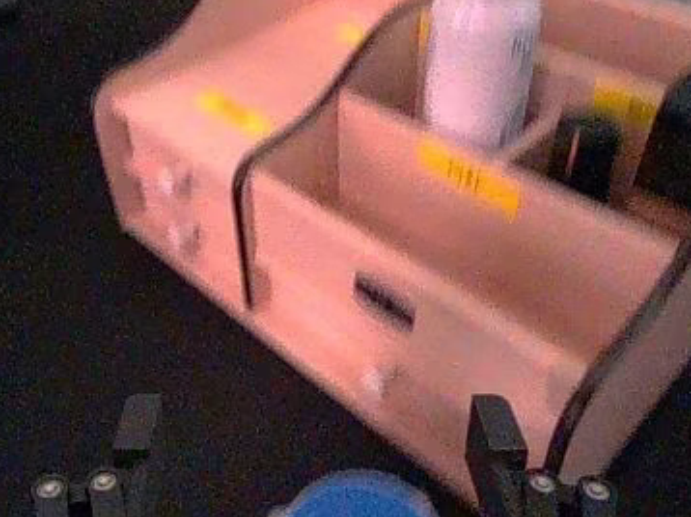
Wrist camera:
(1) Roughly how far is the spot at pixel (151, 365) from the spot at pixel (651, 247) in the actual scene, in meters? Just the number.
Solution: 0.225
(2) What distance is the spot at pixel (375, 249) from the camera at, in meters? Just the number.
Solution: 0.294
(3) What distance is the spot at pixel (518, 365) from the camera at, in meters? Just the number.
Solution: 0.267
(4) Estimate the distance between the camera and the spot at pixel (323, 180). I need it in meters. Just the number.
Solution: 0.371
